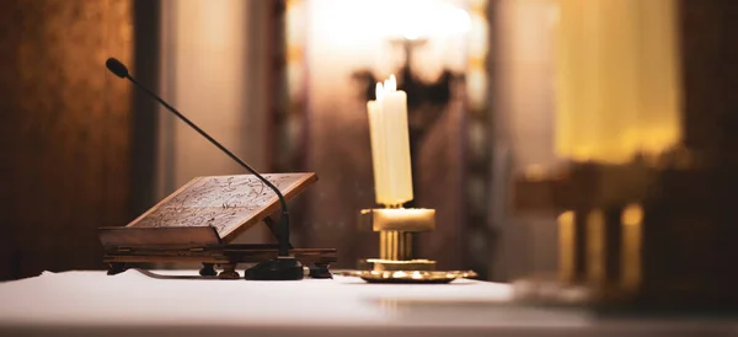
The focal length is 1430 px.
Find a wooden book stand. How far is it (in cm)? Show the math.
Pixel: (212, 225)
Endpoints: (101, 240), (335, 250)
Apparent size = √((335 - 101)² + (250 - 240)²) = 234 px
True size ≈ 36.5 cm
Depth = focal length · true size / apparent size = 1430 · 36.5 / 234 = 223.1 cm
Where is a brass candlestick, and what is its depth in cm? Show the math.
Pixel: (401, 247)
Endpoints: (363, 209), (434, 282)
Apparent size = √((434 - 363)² + (282 - 209)²) = 102 px
True size ≈ 15.3 cm
Depth = focal length · true size / apparent size = 1430 · 15.3 / 102 = 214.5 cm
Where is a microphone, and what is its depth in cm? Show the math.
Pixel: (260, 269)
Endpoints: (115, 58), (301, 277)
Apparent size = √((301 - 115)² + (277 - 58)²) = 287 px
True size ≈ 43.4 cm
Depth = focal length · true size / apparent size = 1430 · 43.4 / 287 = 216.2 cm
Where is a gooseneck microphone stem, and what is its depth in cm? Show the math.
Pixel: (234, 158)
Endpoints: (121, 64), (288, 224)
Apparent size = √((288 - 121)² + (224 - 64)²) = 231 px
True size ≈ 34.9 cm
Depth = focal length · true size / apparent size = 1430 · 34.9 / 231 = 216.0 cm
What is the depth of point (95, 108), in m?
2.735
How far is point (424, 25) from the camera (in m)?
2.639
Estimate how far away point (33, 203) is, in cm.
262.0
